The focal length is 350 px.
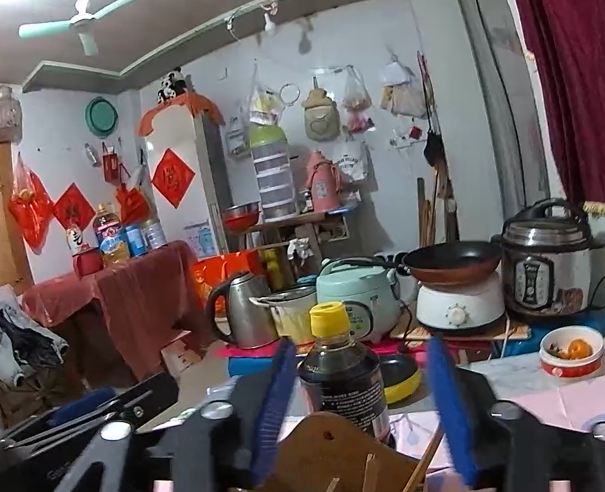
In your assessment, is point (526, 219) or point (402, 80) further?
point (402, 80)

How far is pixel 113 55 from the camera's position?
209.7 cm

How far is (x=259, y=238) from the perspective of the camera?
97.41 inches

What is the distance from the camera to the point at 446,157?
197.7 cm

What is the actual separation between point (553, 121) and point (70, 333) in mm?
2599

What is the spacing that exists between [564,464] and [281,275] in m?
2.131

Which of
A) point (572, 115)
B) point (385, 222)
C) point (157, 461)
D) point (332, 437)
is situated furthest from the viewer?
point (385, 222)

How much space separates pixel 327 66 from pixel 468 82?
98.9cm

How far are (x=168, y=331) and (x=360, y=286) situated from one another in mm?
1484

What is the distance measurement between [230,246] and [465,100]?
1.898 m

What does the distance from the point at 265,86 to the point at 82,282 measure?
72.97 inches

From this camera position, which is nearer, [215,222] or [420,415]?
[420,415]

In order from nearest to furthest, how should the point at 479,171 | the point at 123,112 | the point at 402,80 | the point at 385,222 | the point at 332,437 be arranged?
the point at 332,437 → the point at 479,171 → the point at 402,80 → the point at 385,222 → the point at 123,112

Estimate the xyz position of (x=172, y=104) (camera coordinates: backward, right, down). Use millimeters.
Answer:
(-2339, -1006, -1037)

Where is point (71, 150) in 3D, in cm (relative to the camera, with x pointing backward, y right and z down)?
(-233.1, -192.5, -77.0)

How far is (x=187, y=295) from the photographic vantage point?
2116mm

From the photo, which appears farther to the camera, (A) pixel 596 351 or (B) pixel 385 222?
(B) pixel 385 222

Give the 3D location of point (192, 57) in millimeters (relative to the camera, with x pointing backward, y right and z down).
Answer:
(-2531, -984, -1555)

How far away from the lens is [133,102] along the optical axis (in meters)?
2.854

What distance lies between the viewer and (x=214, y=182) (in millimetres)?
2519

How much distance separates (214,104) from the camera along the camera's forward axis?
2555 millimetres

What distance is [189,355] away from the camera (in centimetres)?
207.8

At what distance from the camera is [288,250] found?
210.0cm
